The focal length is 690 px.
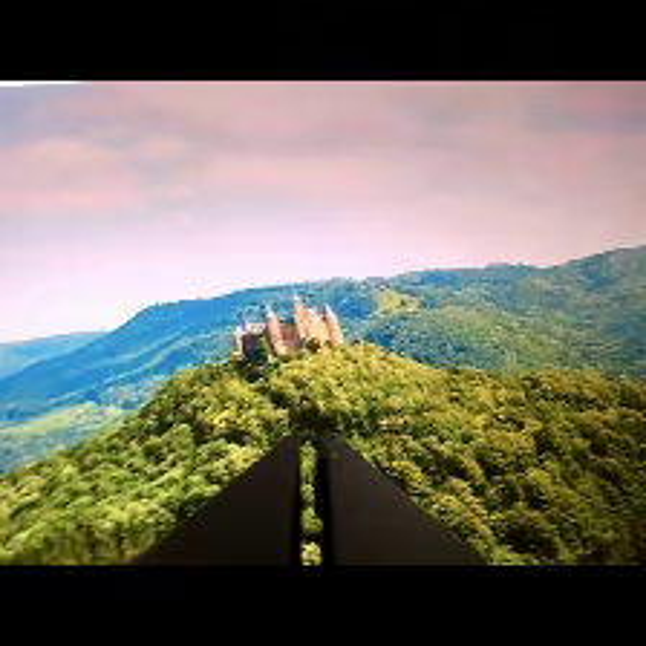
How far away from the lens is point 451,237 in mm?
732

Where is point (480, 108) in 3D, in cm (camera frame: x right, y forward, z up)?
(20.9, 80.8, 26.6)

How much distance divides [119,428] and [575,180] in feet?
1.856

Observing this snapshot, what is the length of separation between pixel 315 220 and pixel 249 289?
10.9cm

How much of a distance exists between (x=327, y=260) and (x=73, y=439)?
297 millimetres

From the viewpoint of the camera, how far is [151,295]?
0.658 metres

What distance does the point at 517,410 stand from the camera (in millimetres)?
636

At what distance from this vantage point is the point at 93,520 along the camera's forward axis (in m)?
0.563

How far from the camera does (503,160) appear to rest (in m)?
0.786

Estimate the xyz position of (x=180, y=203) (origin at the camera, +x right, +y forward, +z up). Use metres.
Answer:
(-0.122, 0.704, 0.134)

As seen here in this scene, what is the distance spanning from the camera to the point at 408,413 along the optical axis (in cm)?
62.9

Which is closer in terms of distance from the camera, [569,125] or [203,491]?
[203,491]

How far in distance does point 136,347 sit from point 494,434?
33.2cm

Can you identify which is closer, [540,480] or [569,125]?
[540,480]

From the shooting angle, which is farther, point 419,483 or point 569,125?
point 569,125

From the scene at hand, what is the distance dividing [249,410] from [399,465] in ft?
0.461

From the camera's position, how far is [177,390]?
2.038 feet

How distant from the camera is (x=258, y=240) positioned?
2.300 ft

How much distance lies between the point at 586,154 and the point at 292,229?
366 millimetres

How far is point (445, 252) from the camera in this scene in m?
0.723

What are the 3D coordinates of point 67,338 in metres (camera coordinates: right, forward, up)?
(-0.211, 0.628, -0.003)
